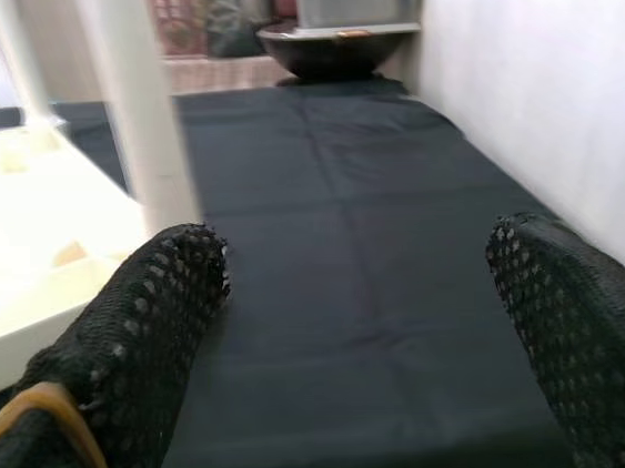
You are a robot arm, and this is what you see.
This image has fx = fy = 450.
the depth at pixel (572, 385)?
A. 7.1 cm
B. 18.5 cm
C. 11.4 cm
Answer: A
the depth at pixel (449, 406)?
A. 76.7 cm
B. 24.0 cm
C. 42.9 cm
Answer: B
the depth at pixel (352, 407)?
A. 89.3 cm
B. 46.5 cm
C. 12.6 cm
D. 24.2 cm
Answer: D
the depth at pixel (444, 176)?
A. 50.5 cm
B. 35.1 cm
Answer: A
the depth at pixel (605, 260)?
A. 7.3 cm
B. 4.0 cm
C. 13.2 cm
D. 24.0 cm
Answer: A
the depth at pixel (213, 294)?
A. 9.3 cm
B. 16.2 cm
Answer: A
